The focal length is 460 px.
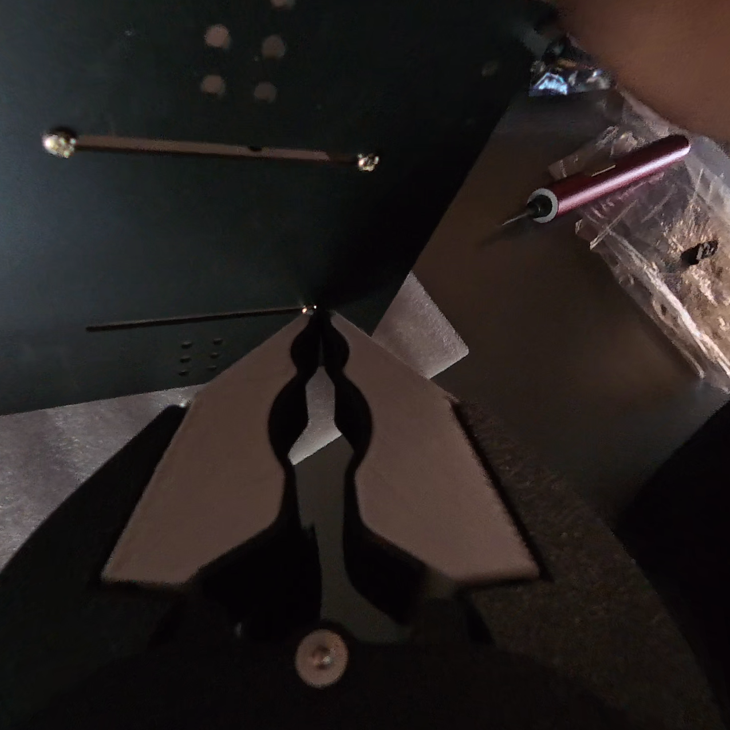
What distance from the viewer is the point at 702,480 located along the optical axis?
0.215 meters

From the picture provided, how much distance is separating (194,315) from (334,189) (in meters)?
0.056

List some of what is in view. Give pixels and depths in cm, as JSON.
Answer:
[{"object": "red-handled craft knife", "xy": [611, 184], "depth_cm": 29.4}, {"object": "black metal panel", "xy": [28, 142], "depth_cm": 7.7}]

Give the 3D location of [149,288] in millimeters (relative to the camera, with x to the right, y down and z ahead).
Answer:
(-58, -21, 119)

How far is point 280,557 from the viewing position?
7.1cm

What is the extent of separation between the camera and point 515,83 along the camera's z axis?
0.108 metres

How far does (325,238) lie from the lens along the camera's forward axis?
0.419 feet

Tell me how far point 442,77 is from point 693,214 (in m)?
0.326

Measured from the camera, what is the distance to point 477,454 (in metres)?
0.086

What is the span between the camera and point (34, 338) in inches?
4.62

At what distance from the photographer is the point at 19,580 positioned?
60 mm

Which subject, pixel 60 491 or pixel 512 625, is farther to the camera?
pixel 60 491

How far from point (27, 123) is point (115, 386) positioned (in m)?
0.090

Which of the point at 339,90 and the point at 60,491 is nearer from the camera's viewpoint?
the point at 339,90

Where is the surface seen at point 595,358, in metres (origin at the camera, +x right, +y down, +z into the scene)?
(0.120, -0.004, 0.255)

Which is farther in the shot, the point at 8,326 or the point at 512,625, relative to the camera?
the point at 8,326

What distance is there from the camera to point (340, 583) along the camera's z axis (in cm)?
16.4
